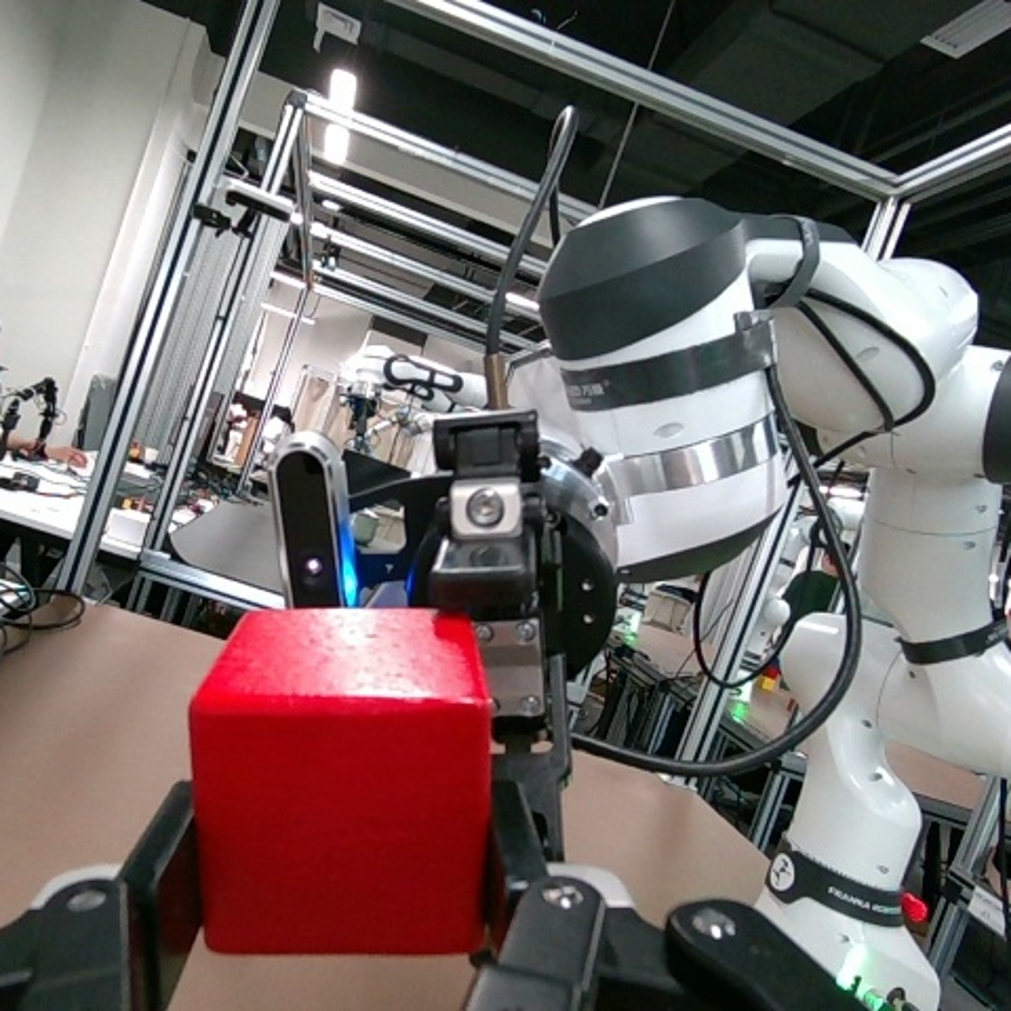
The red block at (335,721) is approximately 4.9 cm in width.
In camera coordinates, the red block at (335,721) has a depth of 13.5 cm.
